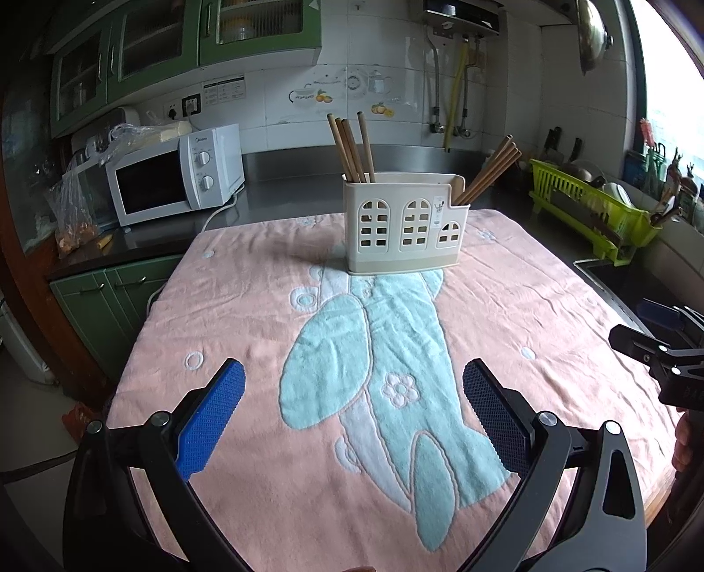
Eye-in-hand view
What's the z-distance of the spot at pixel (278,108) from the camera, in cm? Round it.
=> Estimated at 88 cm.
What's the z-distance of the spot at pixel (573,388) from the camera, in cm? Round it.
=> Estimated at 23 cm.
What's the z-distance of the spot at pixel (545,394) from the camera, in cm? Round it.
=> Estimated at 23 cm.
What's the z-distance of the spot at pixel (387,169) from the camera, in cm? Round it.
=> Estimated at 110 cm.
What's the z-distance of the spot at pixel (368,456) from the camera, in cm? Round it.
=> Estimated at 20 cm.
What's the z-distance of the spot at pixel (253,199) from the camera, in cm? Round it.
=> Estimated at 79 cm.
